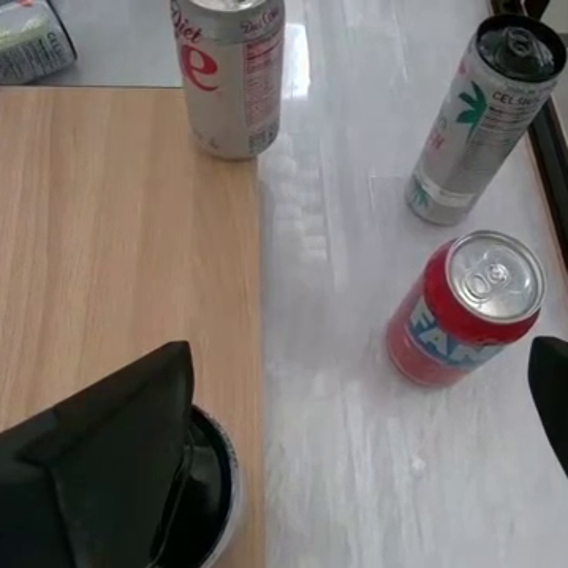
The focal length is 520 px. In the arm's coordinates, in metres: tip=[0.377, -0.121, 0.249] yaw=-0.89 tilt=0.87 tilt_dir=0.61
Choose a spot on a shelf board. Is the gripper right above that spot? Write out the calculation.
Shelf board: at (92, 269)
Spot straight below the gripper: (295, 502)
Error right in the image ≈ -0.137 m
Error up in the image ≈ 0.131 m
Image right, in the arm's axes = (cos(yaw), sin(yaw)) = (cos(-0.89), sin(-0.89)) = (0.629, -0.777)
Image up, in the arm's axes = (-sin(yaw), cos(yaw)) = (0.777, 0.629)
Move = error right × image right + error up × image up = -0.137 × (0.629, -0.777) + 0.131 × (0.777, 0.629) = (0.016, 0.189) m
New position = tip + move = (0.377, -0.121) + (0.016, 0.189) = (0.393, 0.068) m
Distance to move = √(0.016² + 0.189²) = 0.190 m
Lined up (within 0.02 m)? 0.190 ≥ 0.02, so no
